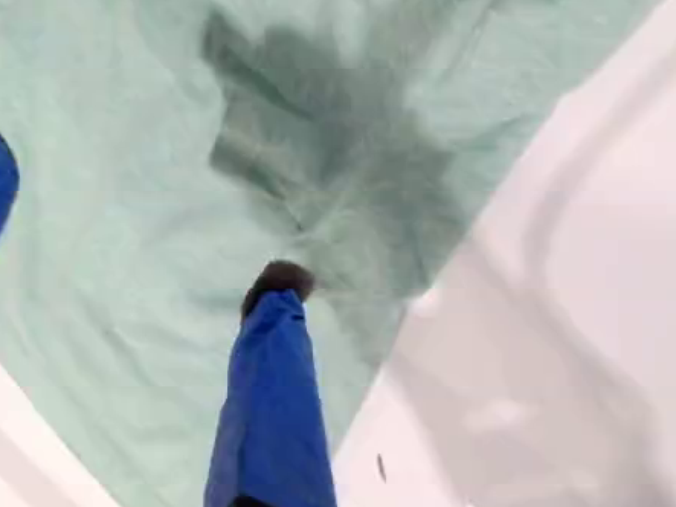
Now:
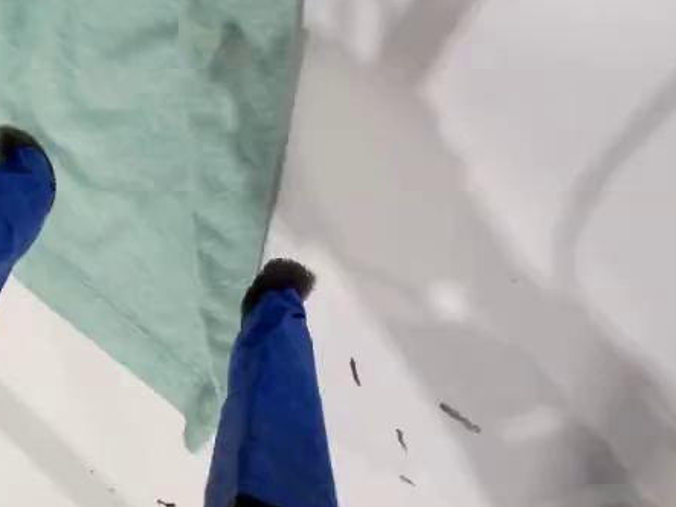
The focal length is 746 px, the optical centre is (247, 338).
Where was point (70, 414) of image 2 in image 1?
[87, 484]
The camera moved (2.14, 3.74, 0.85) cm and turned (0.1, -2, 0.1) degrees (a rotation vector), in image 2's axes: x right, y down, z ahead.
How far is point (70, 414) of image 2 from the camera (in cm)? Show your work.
Same point in image 1: (87, 484)
Lens distortion: small
Corrected for the turn = (87, 484) rotated by (-0.1, 2, -0.1) degrees = (114, 485)
Disparity in y = 485 - 414 = 71 px
Pixels from centre = 485 - 338 = 147 px
Depth = (focal length * move down - pixels from centre * move ahead) / disparity = (746 * 3.74 - 147 * 0.85) / 71 = (2790.04 - 124.95) / 71 = 2665.09 / 71 = 37.5 cm
